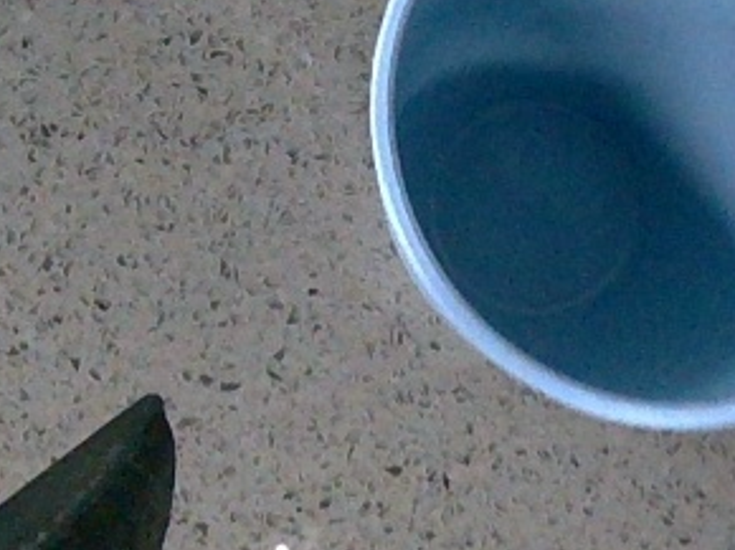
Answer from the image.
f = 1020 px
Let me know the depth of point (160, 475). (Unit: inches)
approximately 3.9 in
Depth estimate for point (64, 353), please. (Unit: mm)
approximately 218 mm
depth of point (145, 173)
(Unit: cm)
approximately 22.1 cm
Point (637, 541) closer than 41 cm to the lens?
yes
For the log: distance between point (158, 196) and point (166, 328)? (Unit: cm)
approximately 2.8 cm
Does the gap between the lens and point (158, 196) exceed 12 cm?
yes
